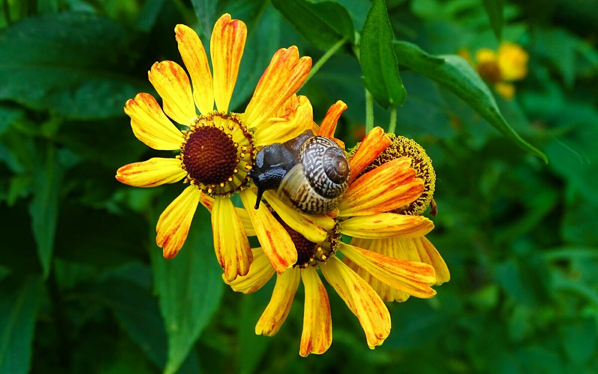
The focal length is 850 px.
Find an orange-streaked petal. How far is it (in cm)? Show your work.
Location: (226, 57)
Edge pixels: (222, 110), (229, 14)
Apparent span = sqrt((229 - 222)^2 + (110 - 14)^2) = 96 px
Actual span: about 2.1 cm
Distance = focal length * actual span / apparent span = 850 * 2.1 / 96 = 18.6 cm
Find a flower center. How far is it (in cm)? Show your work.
Location: (416, 164)
Edge pixels: (386, 133), (434, 215)
Apparent span = sqrt((434 - 386)^2 + (215 - 133)^2) = 95 px
Actual span: about 2.2 cm
Distance = focal length * actual span / apparent span = 850 * 2.2 / 95 = 19.7 cm
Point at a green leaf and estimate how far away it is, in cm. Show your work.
Location: (460, 86)
Edge pixels: (395, 41), (546, 158)
Apparent span = sqrt((546 - 395)^2 + (158 - 41)^2) = 191 px
Actual span: about 4.7 cm
Distance = focal length * actual span / apparent span = 850 * 4.7 / 191 = 20.9 cm
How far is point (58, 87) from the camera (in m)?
0.252
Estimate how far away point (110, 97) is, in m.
0.258
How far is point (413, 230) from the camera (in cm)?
17.8
